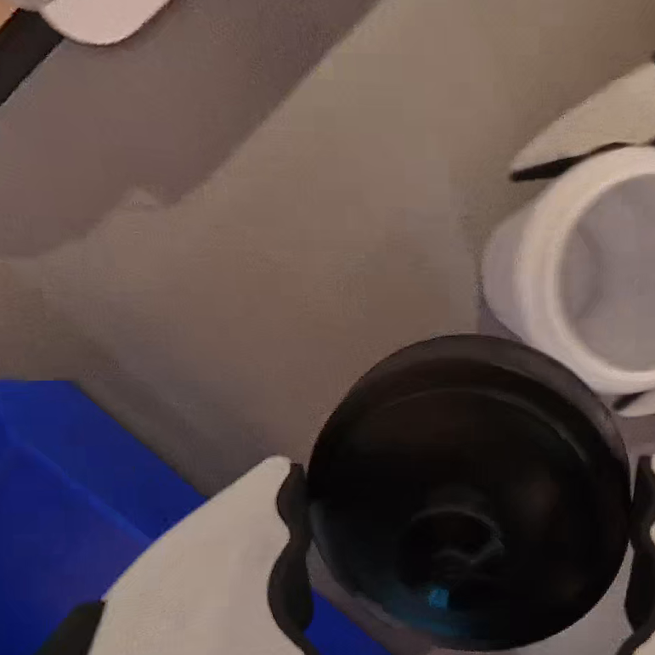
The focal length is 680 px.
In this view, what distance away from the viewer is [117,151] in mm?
419

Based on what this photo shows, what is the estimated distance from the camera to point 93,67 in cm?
41.8

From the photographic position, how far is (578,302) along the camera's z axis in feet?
0.855

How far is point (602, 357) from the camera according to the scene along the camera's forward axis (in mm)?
215

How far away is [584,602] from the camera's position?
0.119m

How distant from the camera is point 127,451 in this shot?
403 millimetres

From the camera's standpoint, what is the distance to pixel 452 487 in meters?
0.114

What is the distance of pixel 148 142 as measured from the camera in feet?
1.366
